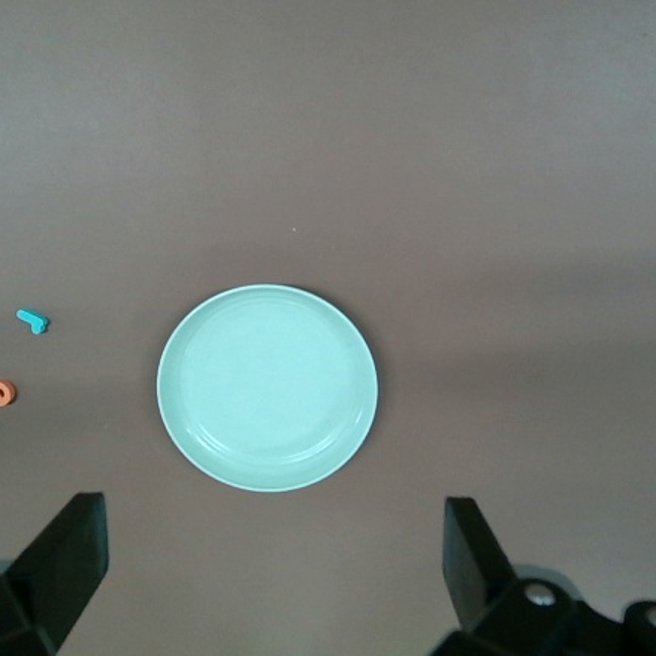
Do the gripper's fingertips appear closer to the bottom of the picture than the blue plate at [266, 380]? Yes
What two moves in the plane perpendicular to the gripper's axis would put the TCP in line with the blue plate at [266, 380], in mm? 34 mm to the left and 58 mm down
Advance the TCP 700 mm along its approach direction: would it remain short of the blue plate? No
